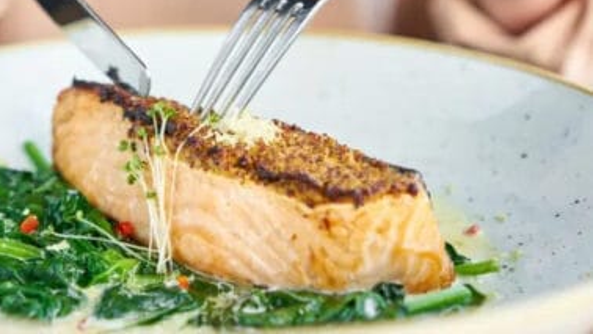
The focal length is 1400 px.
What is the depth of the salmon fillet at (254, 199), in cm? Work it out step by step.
Edge pixels: (52, 159), (445, 242)
Actual size ≈ 11.3 cm
Apparent size = √((445 - 52)² + (242 - 159)²) = 402 px
Depth = focal length · actual size / apparent size = 1400 · 11.3 / 402 = 39.4 cm
